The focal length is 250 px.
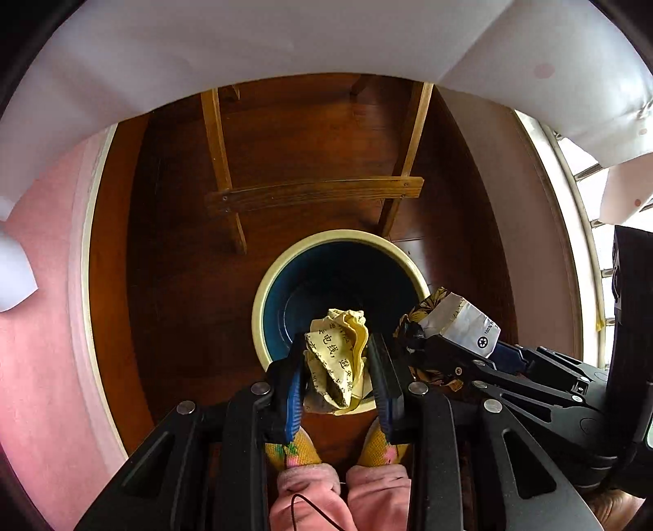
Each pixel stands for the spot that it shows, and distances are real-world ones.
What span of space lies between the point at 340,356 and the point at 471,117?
780 millimetres

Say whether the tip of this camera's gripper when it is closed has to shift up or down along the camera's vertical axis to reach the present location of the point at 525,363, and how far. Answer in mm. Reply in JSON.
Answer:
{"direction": "down", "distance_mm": 22}

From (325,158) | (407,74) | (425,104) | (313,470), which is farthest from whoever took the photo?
(325,158)

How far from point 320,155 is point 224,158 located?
32.5 cm

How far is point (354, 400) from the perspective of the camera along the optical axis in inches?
3.88

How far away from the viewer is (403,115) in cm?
69.3

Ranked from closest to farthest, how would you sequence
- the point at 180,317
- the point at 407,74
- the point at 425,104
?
the point at 407,74 < the point at 425,104 < the point at 180,317

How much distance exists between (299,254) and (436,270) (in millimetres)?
437

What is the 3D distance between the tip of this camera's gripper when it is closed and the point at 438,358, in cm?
7.2

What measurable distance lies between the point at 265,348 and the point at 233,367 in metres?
0.30

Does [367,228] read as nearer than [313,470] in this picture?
No

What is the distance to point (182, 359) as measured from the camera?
1.632 feet

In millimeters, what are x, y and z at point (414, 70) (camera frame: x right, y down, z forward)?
(31, -83, 70)

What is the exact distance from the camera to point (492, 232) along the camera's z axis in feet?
2.03

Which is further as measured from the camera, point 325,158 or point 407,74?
point 325,158

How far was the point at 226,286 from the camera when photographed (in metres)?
0.54

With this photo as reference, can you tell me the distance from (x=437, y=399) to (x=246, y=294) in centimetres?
53.1

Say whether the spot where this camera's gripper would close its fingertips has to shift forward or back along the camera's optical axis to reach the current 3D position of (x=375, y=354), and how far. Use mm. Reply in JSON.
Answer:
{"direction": "back", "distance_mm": 28}

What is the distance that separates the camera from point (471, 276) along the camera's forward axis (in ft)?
2.14

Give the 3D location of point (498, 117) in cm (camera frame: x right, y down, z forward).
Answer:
(41.6, -41.4, 44.0)

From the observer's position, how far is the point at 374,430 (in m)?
0.51

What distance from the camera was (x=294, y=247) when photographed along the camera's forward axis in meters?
0.31

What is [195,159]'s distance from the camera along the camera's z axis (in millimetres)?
557

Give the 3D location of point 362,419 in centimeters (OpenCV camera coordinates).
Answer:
(6.4, 33.5, 53.8)

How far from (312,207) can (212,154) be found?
29.7 cm

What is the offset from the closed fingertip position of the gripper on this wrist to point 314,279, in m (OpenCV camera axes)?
(-0.045, -0.035, 0.399)
